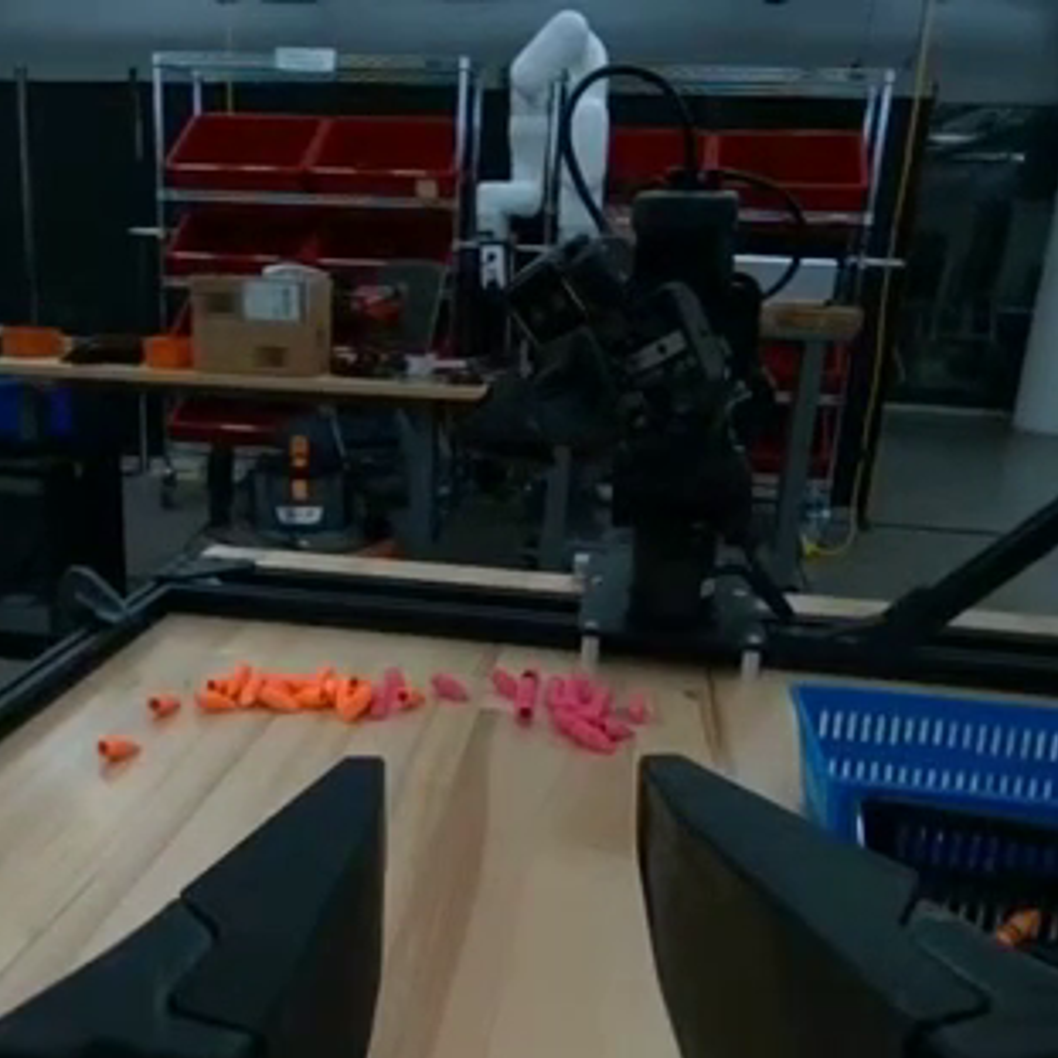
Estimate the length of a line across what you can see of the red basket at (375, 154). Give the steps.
Actual span ≈ 49.3 cm
Edges: (307, 159), (454, 159)
Span in pixels = 454 - 307 = 147 px
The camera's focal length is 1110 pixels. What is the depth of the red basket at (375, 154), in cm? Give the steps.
Distance from the camera = focal length · actual span / span in pixels = 1110 · 49.3 / 147 = 372.3 cm
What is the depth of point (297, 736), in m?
0.623
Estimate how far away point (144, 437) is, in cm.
398.3
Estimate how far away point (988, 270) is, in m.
4.939
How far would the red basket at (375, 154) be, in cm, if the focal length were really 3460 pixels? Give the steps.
Distance from the camera = focal length · actual span / span in pixels = 3460 · 49.3 / 147 = 1160.4 cm
